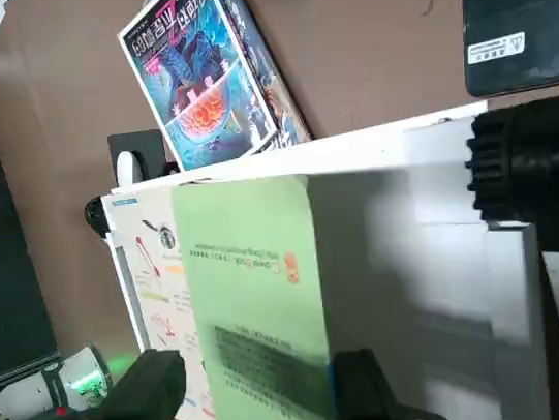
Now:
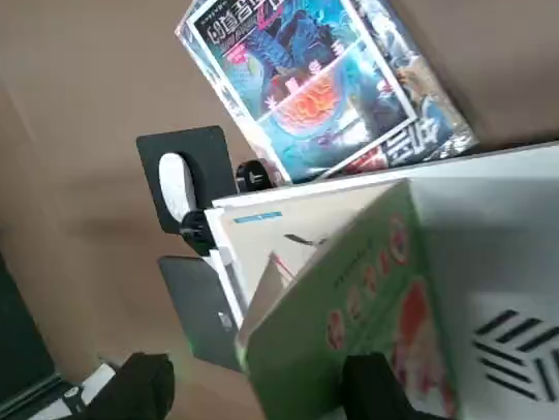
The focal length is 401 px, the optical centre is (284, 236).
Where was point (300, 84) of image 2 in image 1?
[197, 95]
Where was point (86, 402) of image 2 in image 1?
[62, 379]
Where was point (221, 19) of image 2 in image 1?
[143, 35]
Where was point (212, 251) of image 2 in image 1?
[107, 234]
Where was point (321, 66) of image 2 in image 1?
[213, 81]
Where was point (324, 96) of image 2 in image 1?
[215, 107]
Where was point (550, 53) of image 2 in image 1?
[364, 79]
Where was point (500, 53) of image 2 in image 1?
[333, 77]
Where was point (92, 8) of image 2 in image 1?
[81, 21]
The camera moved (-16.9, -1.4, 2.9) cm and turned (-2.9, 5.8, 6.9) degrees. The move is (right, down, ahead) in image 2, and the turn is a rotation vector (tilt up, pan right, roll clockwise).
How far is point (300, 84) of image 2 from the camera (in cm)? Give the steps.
Same point in image 1: (197, 95)
Lens distortion: small
Corrected for the turn = (197, 95) rotated by (2.9, -5.8, -6.9) degrees = (133, 82)
Shift in x = 133 - 300 = -167 px
Pixels from centre = 133 - 284 = -151 px
Depth = (focal length * move right - pixels from centre * move ahead) / shift = (401 * (-16.9) - (-151) * 2.9) / (-167) = (-6776.9 - (-437.9)) / (-167) = -6339 / (-167) = 38.0 cm
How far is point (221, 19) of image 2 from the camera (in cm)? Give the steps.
Same point in image 1: (143, 35)
Lens distortion: small
Corrected for the turn = (143, 35) rotated by (2.9, -5.8, -6.9) degrees = (64, 21)
Shift in x = 64 - 221 = -157 px
Pixels from centre = 64 - 284 = -220 px
Depth = (focal length * move right - pixels from centre * move ahead) / shift = (401 * (-16.9) - (-220) * 2.9) / (-157) = (-6776.9 - (-638)) / (-157) = -6138.9 / (-157) = 39.1 cm
